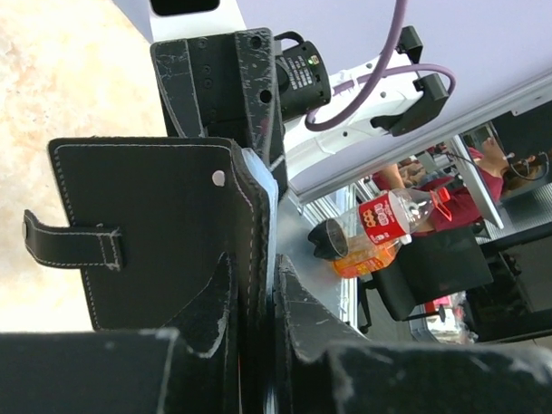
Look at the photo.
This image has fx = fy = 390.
### depth of the spot at column 456, row 263
Tell me briefly.
282 cm.

### depth of the spot at column 384, row 207
Tell me briefly.
88 cm.

### depth of the spot at column 367, row 281
Tell me briefly.
286 cm.

### depth of the spot at column 408, row 284
Tell me briefly.
289 cm.

### depth of the spot at column 527, row 212
Tell me briefly.
466 cm.

### depth of the spot at column 513, row 316
Tell me briefly.
448 cm.

